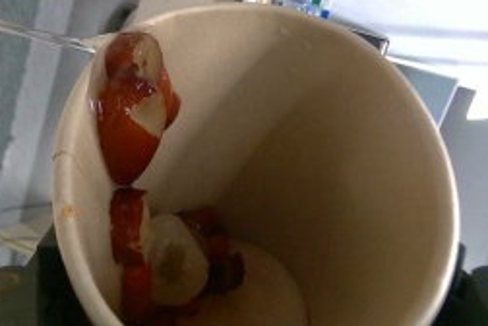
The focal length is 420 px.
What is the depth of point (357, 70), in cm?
9.4
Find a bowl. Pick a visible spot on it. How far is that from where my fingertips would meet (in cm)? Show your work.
Where the fingertips would meet: at (227, 201), depth ≈ 11.2 cm
Bowl: at (303, 146), depth ≈ 12.5 cm
Forward = object depth − fingertip depth = 12.5 − 11.2 = 1.3 cm
Right of the fingertips ≈ 2.3 cm
Down from the fingertips ≈ -1.5 cm
Distance = √(forward² + right² + down²) = √(1.3² + 2.3² + (-1.5)²) = 3.0 cm
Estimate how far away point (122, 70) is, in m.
0.087
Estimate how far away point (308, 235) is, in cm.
13.9
